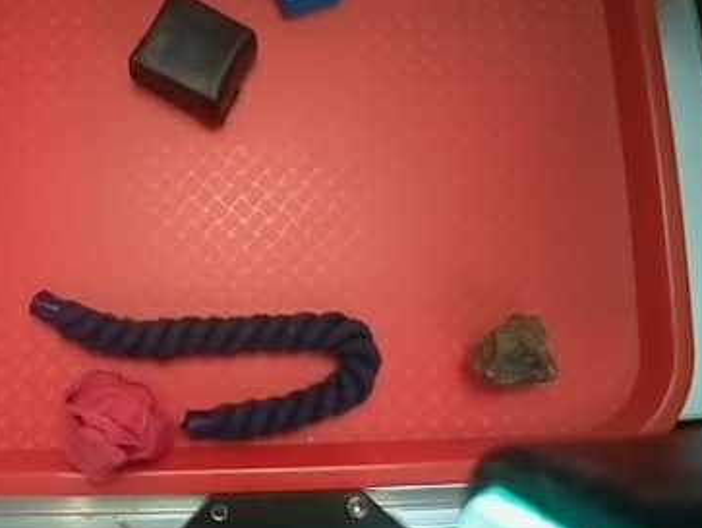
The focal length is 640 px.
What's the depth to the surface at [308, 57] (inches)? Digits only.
12.5
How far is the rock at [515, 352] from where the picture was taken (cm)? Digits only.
28.7
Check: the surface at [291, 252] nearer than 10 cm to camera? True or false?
False.
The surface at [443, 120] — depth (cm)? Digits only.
32.7
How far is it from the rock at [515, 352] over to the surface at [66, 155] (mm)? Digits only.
222
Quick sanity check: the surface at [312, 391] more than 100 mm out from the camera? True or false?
True.
